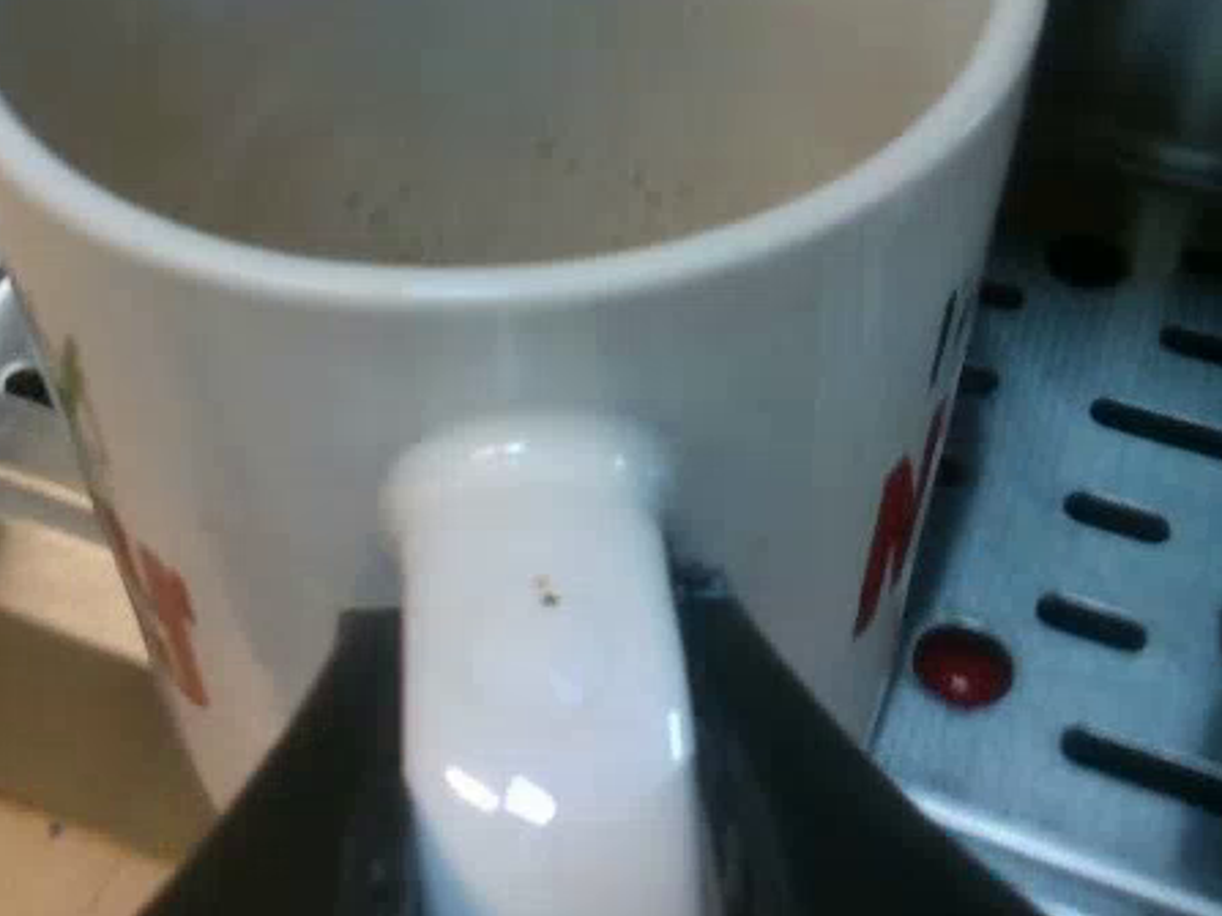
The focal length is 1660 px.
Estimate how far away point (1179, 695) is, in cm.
18.4
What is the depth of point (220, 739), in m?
0.148
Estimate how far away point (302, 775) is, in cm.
8.2
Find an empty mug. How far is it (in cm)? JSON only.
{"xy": [455, 69], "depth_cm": 17.0}
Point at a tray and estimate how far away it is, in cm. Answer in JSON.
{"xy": [1168, 559], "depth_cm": 19.7}
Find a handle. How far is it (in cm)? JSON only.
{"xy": [548, 693], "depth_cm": 8.8}
